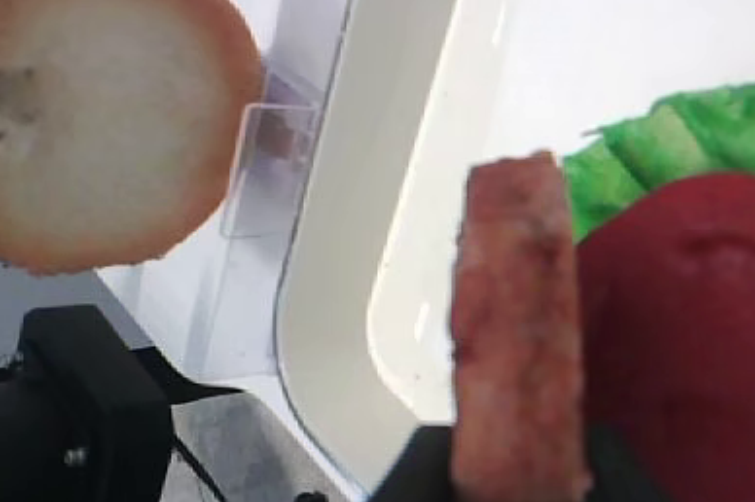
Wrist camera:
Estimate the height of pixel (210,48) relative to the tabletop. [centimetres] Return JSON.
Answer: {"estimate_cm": 2.8}
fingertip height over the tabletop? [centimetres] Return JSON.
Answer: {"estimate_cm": 8.3}
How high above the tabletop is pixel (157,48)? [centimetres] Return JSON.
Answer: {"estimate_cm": 4.4}
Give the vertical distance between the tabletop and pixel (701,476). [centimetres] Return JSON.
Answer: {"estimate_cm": 3.8}
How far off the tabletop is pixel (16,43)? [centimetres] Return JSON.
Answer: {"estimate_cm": 8.0}
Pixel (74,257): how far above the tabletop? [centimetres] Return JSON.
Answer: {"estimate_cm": 6.0}
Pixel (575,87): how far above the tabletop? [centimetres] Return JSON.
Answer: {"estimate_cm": 0.0}
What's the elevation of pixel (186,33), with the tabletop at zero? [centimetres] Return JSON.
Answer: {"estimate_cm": 3.6}
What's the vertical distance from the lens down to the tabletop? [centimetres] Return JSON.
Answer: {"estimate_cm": 16.7}
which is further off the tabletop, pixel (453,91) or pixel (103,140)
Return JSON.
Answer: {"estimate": "pixel (103,140)"}
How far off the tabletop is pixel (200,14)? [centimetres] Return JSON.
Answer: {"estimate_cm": 3.3}
